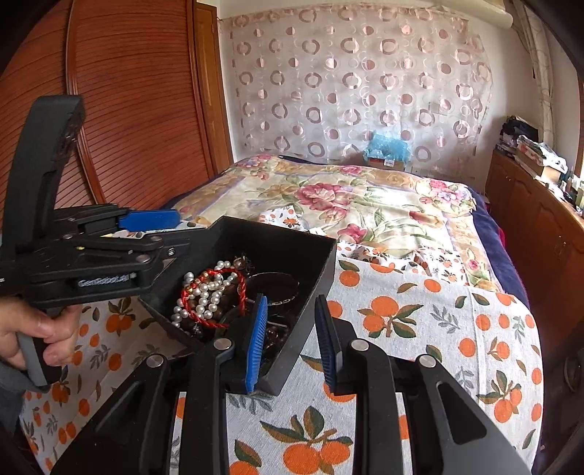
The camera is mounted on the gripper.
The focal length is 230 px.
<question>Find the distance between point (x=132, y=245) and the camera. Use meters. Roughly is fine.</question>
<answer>0.10 meters</answer>
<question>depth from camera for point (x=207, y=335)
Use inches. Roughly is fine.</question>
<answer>7 inches</answer>
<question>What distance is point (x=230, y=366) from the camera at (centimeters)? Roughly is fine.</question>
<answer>7 centimeters</answer>
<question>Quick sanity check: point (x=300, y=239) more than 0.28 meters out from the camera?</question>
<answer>no</answer>
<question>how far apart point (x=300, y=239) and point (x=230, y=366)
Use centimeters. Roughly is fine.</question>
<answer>15 centimeters</answer>
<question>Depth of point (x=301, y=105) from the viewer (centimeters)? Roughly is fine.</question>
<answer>167 centimeters</answer>
